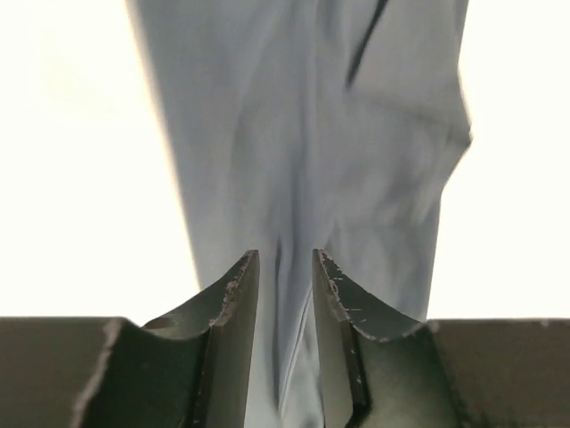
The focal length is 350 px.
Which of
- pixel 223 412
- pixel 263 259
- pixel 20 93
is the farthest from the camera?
pixel 263 259

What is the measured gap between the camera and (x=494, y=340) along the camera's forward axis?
0.033 meters

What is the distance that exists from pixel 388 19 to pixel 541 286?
0.376 metres

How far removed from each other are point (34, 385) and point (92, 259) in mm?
202

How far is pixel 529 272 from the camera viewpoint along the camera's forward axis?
0.395m

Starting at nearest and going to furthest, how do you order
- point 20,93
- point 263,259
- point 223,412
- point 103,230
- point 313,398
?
point 223,412
point 20,93
point 103,230
point 263,259
point 313,398

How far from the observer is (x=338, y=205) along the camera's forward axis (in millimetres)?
254

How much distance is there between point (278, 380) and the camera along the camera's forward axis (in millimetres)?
282

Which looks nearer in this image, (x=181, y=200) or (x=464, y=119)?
(x=181, y=200)

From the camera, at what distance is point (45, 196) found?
188 mm

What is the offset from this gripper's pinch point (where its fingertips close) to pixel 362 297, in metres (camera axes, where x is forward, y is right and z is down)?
(-0.056, 0.022, 0.005)

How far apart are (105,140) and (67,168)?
0.082ft

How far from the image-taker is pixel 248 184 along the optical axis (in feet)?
0.714

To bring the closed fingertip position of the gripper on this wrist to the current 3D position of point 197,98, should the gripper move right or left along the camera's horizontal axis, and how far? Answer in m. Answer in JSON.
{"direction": "left", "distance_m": 0.047}

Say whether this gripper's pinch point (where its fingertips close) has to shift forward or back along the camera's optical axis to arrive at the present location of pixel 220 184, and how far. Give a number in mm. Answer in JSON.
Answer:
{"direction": "forward", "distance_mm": 62}

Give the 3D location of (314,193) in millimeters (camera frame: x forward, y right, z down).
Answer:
(241, 19, -13)

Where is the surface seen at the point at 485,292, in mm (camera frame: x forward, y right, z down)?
(379, 219, 88)

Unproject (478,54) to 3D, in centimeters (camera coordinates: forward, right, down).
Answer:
(26.5, 14.7, -12.0)

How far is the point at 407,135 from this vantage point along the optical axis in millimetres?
255

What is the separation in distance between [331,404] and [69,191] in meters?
0.180

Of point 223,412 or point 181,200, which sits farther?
point 181,200

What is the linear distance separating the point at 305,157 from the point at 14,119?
6.22 inches

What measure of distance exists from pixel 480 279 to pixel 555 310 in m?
0.175

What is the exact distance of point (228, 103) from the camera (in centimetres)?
19.9

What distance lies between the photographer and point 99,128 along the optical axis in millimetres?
188

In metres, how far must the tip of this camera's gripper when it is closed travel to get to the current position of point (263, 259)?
0.097
